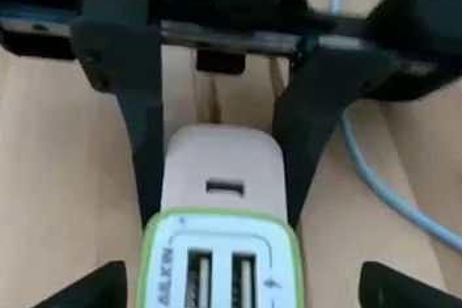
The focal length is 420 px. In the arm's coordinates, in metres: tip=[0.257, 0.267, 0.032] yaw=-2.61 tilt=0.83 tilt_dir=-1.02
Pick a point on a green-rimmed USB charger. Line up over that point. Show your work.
Green-rimmed USB charger: pixel (220, 288)
Going straight down, the gripper lands at: (247, 280)
Offset right in the picture ≈ -0.007 m
Offset up in the picture ≈ -0.011 m
Picture right, in the arm's axes = (cos(yaw), sin(yaw)) = (cos(-2.61), sin(-2.61)) = (-0.862, -0.507)
Picture up, in the arm's axes = (-sin(yaw), cos(yaw)) = (0.507, -0.862)
Move = offset right · picture right + offset up · picture up = -0.007 · (-0.862, -0.507) + (-0.011) · (0.507, -0.862) = (0.000, 0.013) m
Goal = tip + move = (0.257, 0.267) + (0.000, 0.013) = (0.257, 0.280) m
Length of the move = √(0.000² + 0.013²) = 0.013 m
Already lined up (within 0.02 m)? 0.013 < 0.02, so yes
